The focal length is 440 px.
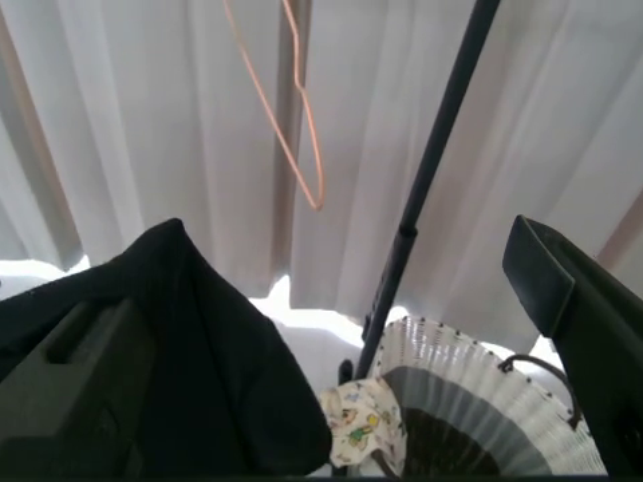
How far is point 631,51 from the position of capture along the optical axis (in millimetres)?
748

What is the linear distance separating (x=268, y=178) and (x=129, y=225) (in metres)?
0.44

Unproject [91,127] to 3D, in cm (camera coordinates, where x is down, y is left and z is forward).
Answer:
(-26.6, 54.0, 99.6)

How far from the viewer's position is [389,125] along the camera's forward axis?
0.93 m

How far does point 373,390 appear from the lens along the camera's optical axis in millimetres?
701

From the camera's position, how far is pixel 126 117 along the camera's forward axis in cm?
96.1

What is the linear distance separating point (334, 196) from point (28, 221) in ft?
2.91

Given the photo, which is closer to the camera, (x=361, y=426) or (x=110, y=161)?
(x=361, y=426)

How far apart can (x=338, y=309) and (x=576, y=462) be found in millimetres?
760

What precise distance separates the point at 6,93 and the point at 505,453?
1.35 m

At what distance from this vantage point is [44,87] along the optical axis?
0.93 metres

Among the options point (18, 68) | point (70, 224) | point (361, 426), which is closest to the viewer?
point (361, 426)

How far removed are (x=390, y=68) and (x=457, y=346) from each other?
55.0cm

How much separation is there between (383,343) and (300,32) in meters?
0.62

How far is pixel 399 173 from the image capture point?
39.67 inches

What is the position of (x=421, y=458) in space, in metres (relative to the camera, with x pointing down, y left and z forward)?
(0.527, -0.241, 1.046)

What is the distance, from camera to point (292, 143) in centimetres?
99.8

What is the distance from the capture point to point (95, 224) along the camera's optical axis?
121.3 cm

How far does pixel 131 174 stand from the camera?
1.07m

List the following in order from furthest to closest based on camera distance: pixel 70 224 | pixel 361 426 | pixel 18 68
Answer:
1. pixel 70 224
2. pixel 18 68
3. pixel 361 426

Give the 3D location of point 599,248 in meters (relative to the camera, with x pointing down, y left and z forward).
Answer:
(0.017, -0.657, 1.028)

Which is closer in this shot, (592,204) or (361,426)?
(361,426)

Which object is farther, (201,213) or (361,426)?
(201,213)
